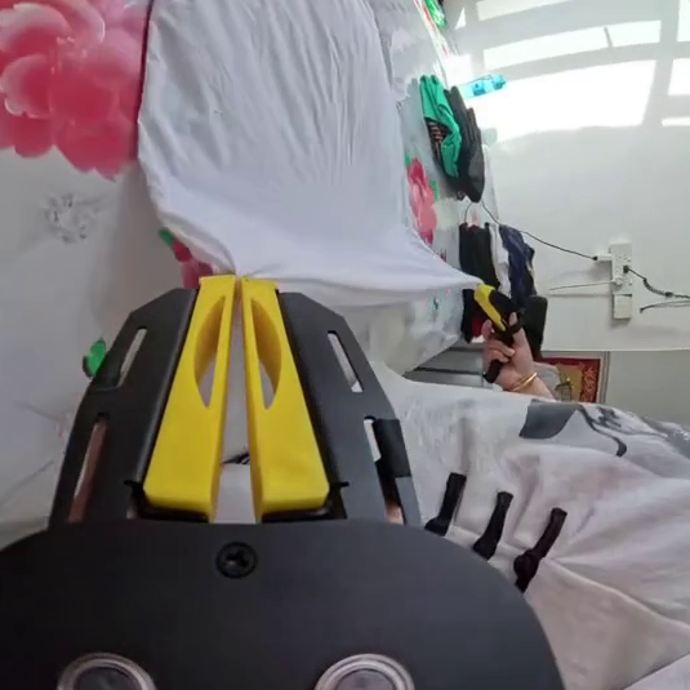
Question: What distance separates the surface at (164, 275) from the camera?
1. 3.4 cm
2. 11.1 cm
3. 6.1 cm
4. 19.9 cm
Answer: 4

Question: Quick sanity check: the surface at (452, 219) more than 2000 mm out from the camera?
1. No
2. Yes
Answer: 1

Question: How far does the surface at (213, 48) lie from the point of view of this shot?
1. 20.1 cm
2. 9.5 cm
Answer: 1

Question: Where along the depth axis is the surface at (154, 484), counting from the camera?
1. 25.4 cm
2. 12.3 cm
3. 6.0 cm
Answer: 3

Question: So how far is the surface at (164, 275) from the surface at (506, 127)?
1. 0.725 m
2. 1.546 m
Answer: 2

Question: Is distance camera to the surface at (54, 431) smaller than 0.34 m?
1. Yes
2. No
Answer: 1

